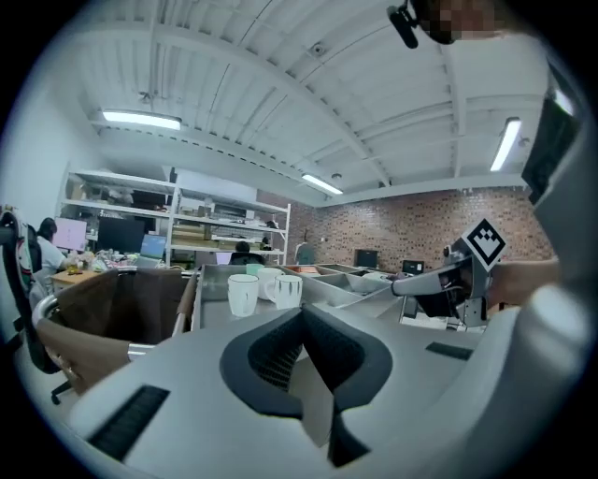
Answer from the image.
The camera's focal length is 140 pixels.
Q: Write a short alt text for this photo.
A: A fisheye view from a robot gripper shows mugs on a table in a workspace with shelves, monitors and a brick wall.
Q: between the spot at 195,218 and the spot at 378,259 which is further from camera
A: The spot at 378,259.
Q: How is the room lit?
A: Bright strip lights on the ceiling light the room.
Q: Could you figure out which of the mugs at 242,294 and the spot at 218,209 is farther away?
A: The spot at 218,209.
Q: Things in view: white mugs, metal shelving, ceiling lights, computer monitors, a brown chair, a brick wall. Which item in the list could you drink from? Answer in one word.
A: Mugs
